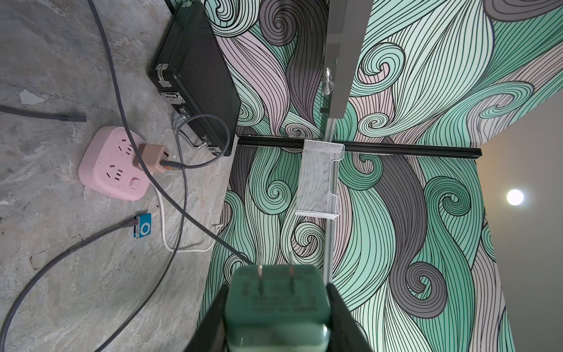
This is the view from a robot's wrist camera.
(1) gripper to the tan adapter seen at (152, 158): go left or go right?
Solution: left
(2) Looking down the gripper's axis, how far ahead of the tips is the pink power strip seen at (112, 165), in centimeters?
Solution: 21.0
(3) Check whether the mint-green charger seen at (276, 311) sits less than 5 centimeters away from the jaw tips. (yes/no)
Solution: yes
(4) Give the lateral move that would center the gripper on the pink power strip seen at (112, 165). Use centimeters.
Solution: 24.6 to the left
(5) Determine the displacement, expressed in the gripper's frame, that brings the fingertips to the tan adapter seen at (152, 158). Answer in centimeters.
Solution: 20.3 to the left, then 2.8 down, then 23.9 forward
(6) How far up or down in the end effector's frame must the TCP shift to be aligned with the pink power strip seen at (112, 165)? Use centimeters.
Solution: 2.6 down
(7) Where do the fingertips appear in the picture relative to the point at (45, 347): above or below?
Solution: above
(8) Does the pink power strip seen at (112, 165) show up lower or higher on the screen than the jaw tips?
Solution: higher
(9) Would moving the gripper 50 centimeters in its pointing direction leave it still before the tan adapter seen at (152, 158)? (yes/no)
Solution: no
